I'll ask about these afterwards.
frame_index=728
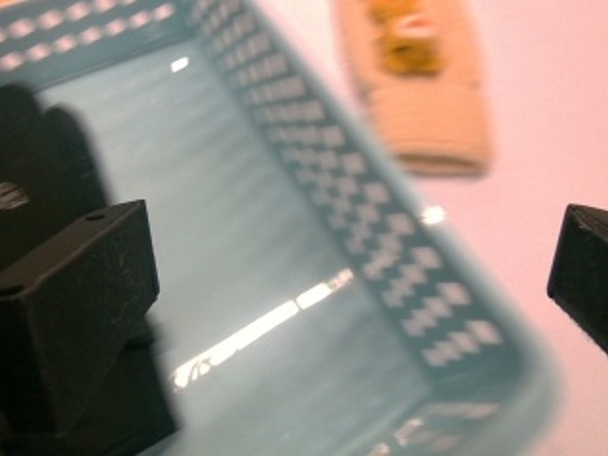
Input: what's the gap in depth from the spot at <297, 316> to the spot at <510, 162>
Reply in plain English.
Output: The spot at <510, 162> is 4.7 centimeters farther back.
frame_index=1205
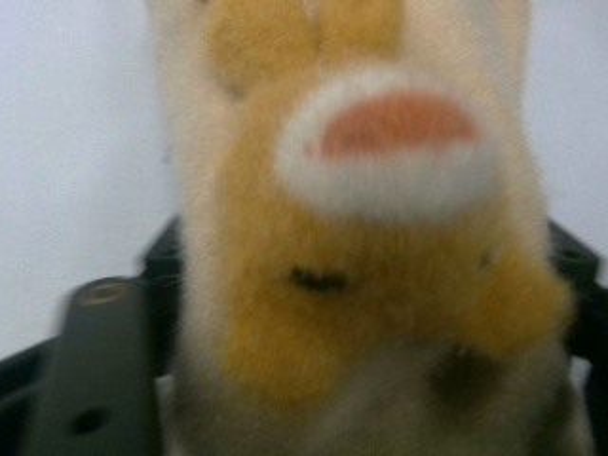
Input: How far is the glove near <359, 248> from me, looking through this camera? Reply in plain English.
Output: Close to 6.7 centimeters.
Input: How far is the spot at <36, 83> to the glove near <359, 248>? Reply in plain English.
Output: Straight line: 11.3 centimeters.
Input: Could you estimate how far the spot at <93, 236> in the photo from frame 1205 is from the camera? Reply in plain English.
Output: It's 11.2 centimeters away.
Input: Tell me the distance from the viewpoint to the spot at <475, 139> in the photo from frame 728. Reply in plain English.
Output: The spot at <475, 139> in the photo from frame 728 sits about 22.8 centimeters away.
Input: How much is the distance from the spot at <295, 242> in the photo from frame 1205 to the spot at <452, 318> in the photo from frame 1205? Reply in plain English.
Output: Looks like 3.1 centimeters.
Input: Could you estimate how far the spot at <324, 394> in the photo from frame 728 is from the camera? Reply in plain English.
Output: Somewhere near 18.2 centimeters.
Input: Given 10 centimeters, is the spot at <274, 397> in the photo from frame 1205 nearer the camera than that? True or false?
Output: true
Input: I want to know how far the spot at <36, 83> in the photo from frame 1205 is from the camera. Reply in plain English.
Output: The camera is 12.3 centimeters from the spot at <36, 83> in the photo from frame 1205.
